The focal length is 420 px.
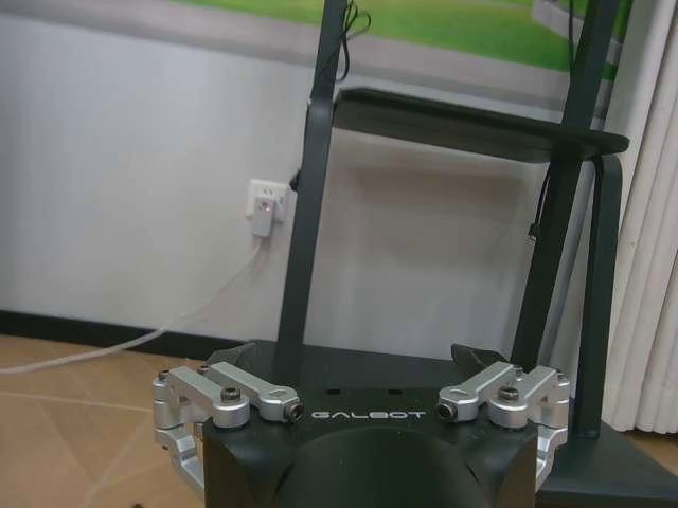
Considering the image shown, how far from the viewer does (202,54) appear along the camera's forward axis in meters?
0.87

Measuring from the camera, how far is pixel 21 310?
932mm

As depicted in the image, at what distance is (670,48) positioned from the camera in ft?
2.60

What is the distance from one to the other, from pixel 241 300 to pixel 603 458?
73.6 centimetres

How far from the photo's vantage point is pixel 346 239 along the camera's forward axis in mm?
939

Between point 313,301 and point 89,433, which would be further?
point 313,301

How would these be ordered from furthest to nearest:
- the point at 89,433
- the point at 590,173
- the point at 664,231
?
1. the point at 590,173
2. the point at 664,231
3. the point at 89,433

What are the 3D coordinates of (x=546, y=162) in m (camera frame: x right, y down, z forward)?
(0.447, -0.197, 0.861)

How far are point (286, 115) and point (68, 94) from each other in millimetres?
459

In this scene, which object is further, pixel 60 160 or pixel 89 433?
pixel 60 160

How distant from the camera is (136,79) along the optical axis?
868mm

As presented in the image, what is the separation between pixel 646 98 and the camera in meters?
0.80

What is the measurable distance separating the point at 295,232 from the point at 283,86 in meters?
0.41

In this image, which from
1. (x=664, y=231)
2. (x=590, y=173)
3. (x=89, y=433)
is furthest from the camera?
(x=590, y=173)

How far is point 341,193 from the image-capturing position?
3.028ft

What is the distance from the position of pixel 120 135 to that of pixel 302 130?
39.0 centimetres

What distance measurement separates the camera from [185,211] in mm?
914

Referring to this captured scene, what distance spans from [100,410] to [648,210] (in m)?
1.10

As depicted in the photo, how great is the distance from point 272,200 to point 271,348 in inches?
12.33

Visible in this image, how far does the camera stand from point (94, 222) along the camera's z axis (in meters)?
0.91

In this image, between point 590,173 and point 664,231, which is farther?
point 590,173

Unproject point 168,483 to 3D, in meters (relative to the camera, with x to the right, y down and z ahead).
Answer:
(-0.227, 0.315, 0.570)

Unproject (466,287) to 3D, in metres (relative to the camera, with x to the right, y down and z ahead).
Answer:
(0.313, 0.073, 0.968)
